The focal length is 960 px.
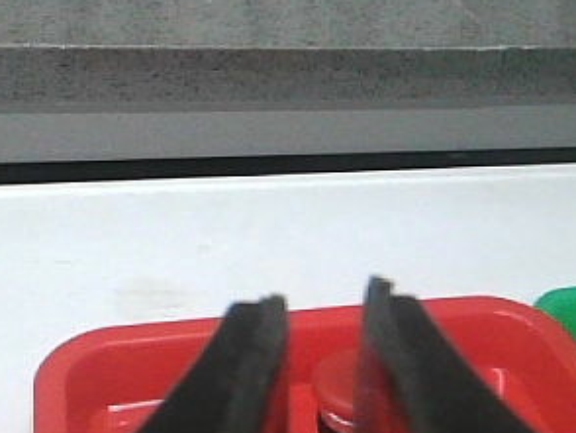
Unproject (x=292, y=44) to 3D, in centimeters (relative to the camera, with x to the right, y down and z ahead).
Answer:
(0.3, -11.3, 62.3)

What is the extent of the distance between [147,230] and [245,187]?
84 mm

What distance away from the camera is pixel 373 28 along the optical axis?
66.1 cm

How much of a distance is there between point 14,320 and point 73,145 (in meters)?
0.160

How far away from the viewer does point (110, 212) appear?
61.2cm

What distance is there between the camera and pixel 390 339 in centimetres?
10.1

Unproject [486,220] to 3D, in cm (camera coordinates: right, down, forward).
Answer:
(13.4, 0.3, 64.5)

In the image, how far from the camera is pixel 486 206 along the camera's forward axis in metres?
0.660

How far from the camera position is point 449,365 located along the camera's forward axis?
0.096 m

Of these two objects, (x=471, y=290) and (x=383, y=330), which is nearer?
(x=383, y=330)

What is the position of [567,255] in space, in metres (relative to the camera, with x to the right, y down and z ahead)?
(0.179, 0.025, 0.616)

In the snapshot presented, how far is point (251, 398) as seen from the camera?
0.298 feet

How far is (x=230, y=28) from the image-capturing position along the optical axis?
63.7 centimetres

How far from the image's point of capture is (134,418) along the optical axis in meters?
0.459

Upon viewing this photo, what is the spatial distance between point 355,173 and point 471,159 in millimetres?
97

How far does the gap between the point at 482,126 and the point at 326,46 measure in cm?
14.8

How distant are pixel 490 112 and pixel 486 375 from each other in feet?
0.824

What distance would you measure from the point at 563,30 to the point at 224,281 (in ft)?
1.062

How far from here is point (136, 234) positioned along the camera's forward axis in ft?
1.954

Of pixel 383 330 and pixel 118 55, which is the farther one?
pixel 118 55
